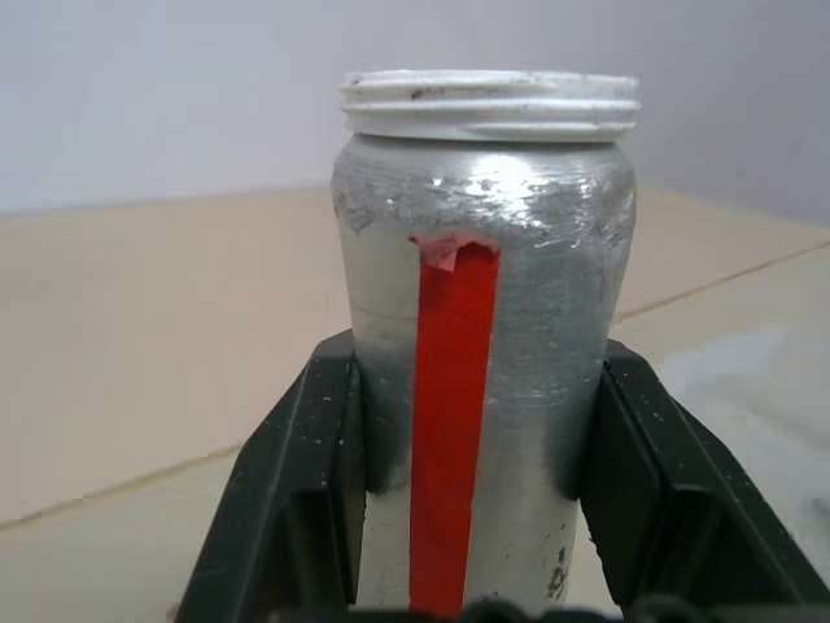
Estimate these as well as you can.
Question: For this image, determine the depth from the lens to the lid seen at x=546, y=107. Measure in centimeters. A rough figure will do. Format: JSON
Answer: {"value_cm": 6}

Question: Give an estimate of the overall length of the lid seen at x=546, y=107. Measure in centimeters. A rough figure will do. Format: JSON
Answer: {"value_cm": 4}

